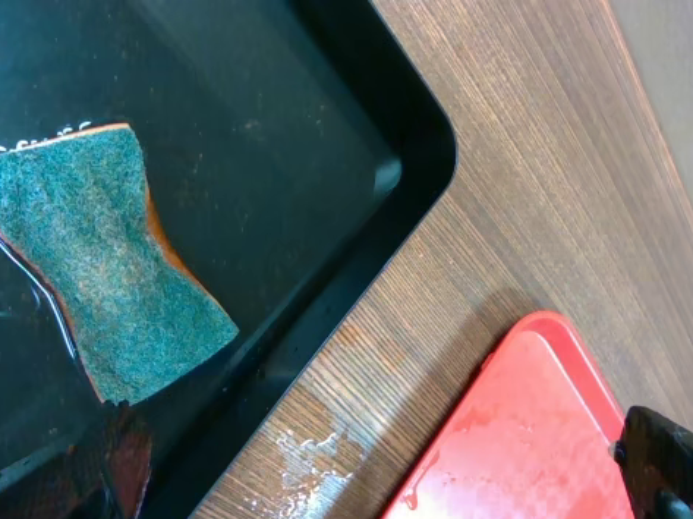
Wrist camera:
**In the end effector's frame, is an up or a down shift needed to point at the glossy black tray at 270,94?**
up

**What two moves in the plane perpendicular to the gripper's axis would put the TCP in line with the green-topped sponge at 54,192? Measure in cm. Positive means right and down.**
[-10.1, -2.8]

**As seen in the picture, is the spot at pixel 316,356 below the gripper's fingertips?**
no

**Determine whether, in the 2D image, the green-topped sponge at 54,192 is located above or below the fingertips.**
above

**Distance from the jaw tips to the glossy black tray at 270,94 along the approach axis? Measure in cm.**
15.8

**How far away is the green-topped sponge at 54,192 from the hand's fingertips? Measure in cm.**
12.6

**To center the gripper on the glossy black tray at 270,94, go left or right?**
left

